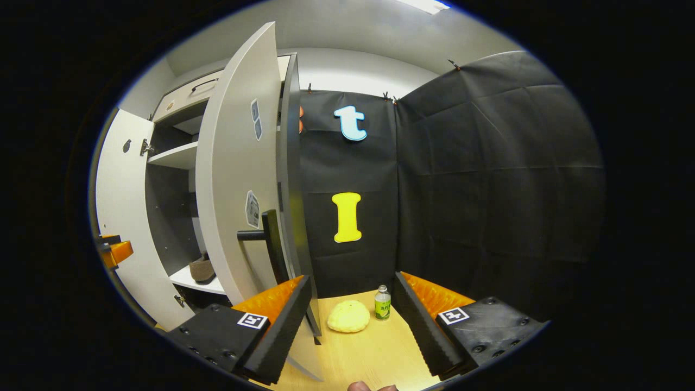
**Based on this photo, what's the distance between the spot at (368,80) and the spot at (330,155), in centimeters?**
It comes to 87.8 cm.

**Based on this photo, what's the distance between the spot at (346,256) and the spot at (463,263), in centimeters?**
It comes to 68.0 cm.

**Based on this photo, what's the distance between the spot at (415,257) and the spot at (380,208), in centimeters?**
It comes to 41.2 cm.

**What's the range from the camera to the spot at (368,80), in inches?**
44.3 in or so.

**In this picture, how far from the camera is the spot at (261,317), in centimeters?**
It's roughly 6.4 cm from the lens.

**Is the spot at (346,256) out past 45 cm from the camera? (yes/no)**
yes

